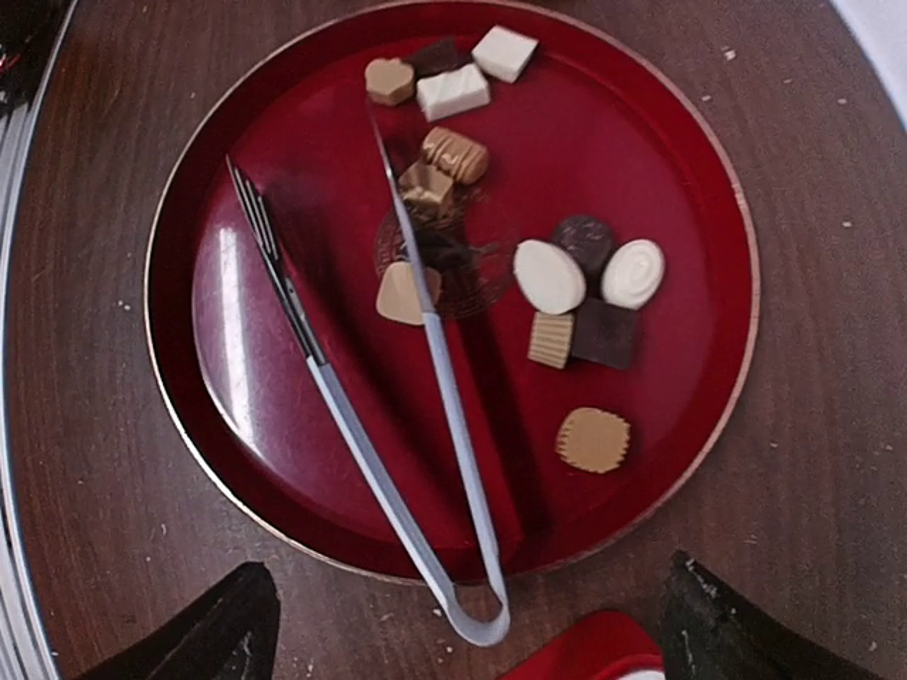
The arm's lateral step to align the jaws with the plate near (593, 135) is 69 mm to the right.
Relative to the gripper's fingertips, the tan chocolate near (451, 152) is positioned 7 mm to the left, 80 mm up and 171 mm forward.
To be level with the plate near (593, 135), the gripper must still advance 200 mm.
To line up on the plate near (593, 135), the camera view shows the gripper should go up.
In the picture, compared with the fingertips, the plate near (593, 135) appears higher.
